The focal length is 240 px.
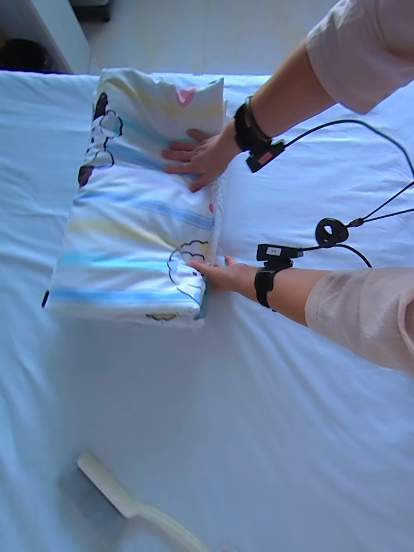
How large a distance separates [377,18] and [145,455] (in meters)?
0.703

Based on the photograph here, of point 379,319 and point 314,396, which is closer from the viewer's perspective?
point 379,319

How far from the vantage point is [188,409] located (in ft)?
1.613

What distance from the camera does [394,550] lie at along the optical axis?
0.423 meters

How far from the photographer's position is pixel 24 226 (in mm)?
554

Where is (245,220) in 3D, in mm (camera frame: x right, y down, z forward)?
(88, -127, 544)

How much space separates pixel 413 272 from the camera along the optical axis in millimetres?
231

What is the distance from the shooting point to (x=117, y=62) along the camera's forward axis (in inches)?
61.74

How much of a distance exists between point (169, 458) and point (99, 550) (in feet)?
0.638

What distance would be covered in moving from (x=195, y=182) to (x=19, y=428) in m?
0.607

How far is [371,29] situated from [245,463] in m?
0.653

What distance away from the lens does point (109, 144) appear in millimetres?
460

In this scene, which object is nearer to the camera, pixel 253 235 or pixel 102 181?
pixel 102 181

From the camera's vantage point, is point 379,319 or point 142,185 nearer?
point 379,319

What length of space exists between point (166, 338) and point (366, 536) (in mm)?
518

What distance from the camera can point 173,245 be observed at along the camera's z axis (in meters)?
0.447

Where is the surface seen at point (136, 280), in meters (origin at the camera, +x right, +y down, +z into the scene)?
(-0.117, 0.008, 0.397)

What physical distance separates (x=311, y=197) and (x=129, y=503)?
722 millimetres

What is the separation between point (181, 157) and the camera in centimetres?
49.0

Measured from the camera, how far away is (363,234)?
513mm

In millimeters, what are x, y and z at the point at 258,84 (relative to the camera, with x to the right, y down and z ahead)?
(131, -489, 606)
